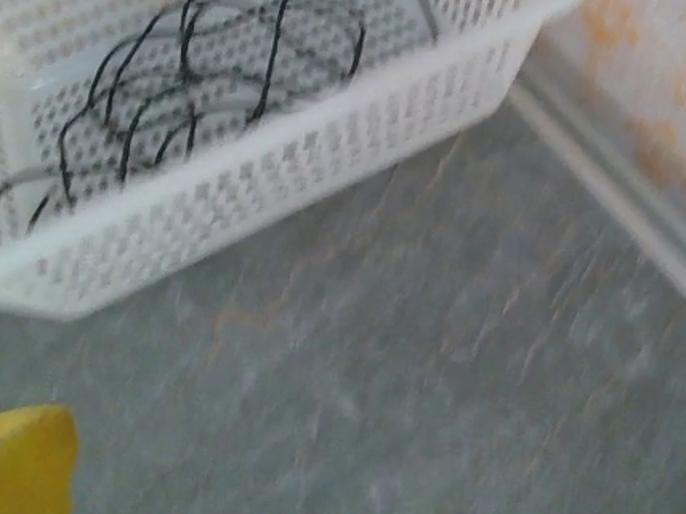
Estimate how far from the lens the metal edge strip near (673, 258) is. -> about 11.9 inches
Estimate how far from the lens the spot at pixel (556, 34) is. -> about 15.8 inches
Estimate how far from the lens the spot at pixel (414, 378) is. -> about 11.7 inches
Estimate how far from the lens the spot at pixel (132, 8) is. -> about 17.1 inches
